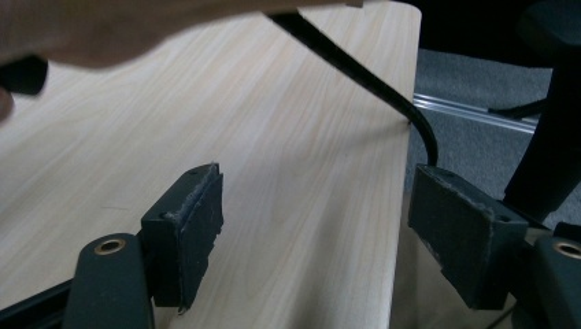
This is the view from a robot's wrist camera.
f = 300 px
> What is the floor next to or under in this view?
The grey floor is under the table.
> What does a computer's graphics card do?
It processes and produces the images shown on the screen.
> Tell me the distance from the camera to pixel (484, 300). Tell me briefly.
Close to 2.8 inches.
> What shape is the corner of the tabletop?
Rounded
> Give the depth of the wooden table located at (288, 137) relative to the camera. Tell me briefly.
I'd say 8.6 inches.
> What distance is pixel (106, 232) from the camera at? Tell me briefly.
6.5 inches.
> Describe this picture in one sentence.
A black gripper is open near the edge of a light wood-grain table, while a person's hand and a black cable are at the top of the view.
